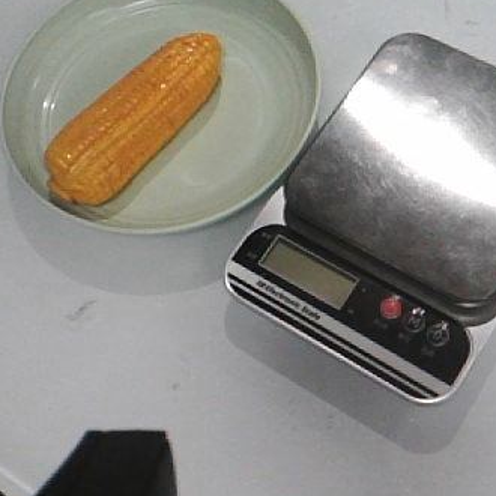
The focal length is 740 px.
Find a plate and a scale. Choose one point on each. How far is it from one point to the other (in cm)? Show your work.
Plate: pixel (230, 155), depth ~ 46.1 cm
Scale: pixel (397, 241), depth ~ 39.6 cm
Offset in the image plane ~ 11.4 cm
Depth offset = 46.1 - 39.6 = 6.5 cm
Total distance = sqrt(offset in the image plane**2 + depth offset**2) = sqrt(11.4**2 + 6.5**2) = 13.1 cm
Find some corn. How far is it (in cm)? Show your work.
Pixel: (102, 148)
Edges: (56, 194), (213, 37)
Span in the image = sqrt((213 - 56)**2 + (194 - 37)**2) = 222 px
Real span ~ 13.4 cm
Depth = focal length * real span / span in the image = 740 * 13.4 / 222 = 44.7 cm
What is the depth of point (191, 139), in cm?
46.7
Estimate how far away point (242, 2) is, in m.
0.49
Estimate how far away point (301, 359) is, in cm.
41.2
